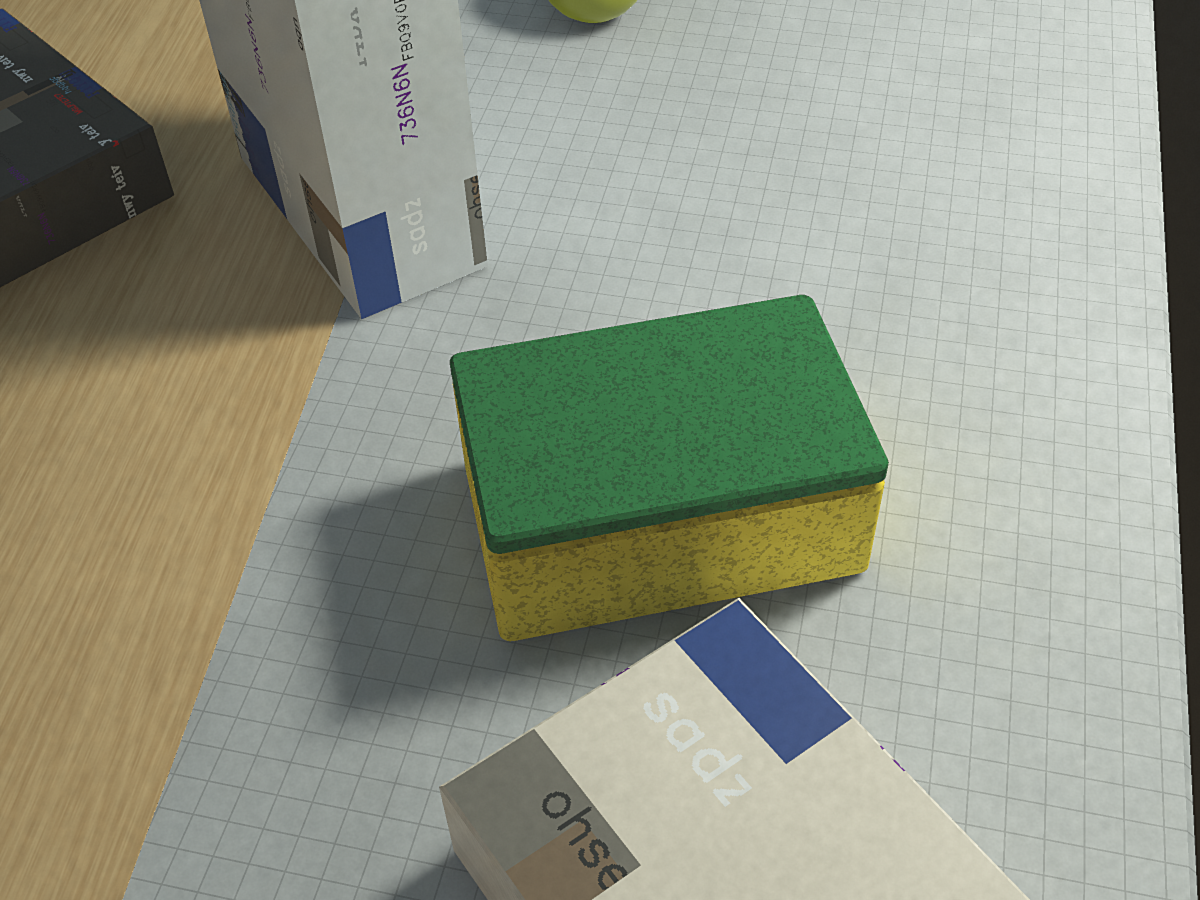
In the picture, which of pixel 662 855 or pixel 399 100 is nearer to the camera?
pixel 662 855

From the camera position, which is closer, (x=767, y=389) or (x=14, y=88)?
(x=767, y=389)

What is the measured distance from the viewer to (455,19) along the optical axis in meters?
0.356

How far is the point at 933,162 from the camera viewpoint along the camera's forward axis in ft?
1.468

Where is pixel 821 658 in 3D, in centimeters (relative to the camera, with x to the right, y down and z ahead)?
(5.1, 4.8, 32.7)

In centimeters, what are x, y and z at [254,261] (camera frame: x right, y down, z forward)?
(-10.4, -5.6, 42.4)

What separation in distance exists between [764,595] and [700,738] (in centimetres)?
6.6

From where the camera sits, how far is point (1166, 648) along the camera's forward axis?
0.327 metres

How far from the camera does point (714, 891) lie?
26.0cm

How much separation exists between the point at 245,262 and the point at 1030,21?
0.933 feet

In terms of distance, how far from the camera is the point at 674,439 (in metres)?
0.319

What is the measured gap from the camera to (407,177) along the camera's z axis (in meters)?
0.381

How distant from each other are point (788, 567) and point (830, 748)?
6.2 cm

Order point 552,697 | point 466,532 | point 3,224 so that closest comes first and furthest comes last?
point 552,697, point 466,532, point 3,224

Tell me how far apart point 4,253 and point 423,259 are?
0.407 feet

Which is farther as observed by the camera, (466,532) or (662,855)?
(466,532)

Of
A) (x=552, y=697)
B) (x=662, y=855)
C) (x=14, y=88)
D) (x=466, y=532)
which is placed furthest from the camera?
(x=14, y=88)

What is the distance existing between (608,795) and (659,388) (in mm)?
99

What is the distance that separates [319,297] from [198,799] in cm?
16.0

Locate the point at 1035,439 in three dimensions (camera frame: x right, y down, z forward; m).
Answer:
(0.114, -0.003, 0.370)

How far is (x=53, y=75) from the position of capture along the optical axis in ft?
1.453

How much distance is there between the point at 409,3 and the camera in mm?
346

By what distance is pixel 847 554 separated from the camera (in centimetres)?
33.3
